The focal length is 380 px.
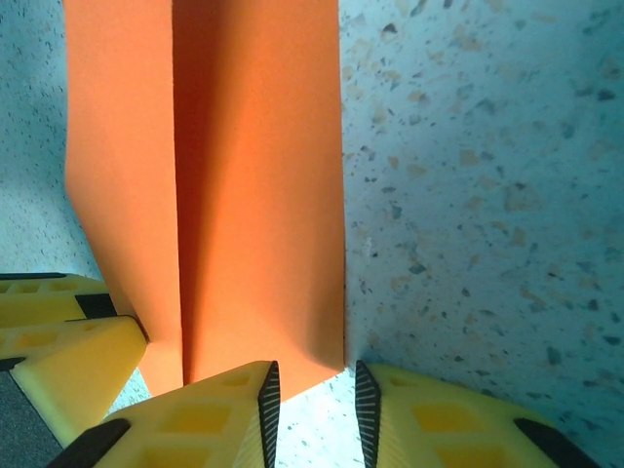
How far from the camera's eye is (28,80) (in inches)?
6.77

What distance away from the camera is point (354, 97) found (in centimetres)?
7.1

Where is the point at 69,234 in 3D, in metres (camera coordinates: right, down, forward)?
(-0.131, -0.002, 0.204)

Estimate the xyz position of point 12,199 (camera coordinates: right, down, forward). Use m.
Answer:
(-0.208, -0.027, 0.261)

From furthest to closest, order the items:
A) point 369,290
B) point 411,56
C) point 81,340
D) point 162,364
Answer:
1. point 162,364
2. point 81,340
3. point 369,290
4. point 411,56

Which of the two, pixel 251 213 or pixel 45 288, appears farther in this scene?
pixel 45 288

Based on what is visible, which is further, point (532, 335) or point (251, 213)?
point (251, 213)

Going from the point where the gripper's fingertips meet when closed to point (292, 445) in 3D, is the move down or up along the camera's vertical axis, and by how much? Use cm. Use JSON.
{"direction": "down", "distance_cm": 3.4}

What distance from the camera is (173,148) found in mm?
104

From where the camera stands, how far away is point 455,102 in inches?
2.36

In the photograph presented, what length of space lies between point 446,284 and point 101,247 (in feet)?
0.407

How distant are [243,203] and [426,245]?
1.91 inches

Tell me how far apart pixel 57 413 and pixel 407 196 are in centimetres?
11.3

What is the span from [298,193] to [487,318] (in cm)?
4.6

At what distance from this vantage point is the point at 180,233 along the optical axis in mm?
114

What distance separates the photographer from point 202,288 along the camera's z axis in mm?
119

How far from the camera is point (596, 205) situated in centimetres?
5.2

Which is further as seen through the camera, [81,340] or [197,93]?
[81,340]

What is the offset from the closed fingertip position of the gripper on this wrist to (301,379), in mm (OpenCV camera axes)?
(-5, 5, 14)

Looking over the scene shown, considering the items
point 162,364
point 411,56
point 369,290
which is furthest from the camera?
point 162,364

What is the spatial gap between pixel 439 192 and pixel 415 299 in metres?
0.023

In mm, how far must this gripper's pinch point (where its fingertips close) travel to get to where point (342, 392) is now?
11

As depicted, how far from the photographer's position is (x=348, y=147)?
7.5 cm

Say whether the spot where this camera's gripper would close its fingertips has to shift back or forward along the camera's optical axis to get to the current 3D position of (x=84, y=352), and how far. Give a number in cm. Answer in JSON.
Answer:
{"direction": "forward", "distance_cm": 2.3}

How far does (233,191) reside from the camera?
99mm

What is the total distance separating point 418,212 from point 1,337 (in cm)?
12.6

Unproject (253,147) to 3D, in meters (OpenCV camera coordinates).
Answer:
(-0.014, -0.021, 0.090)
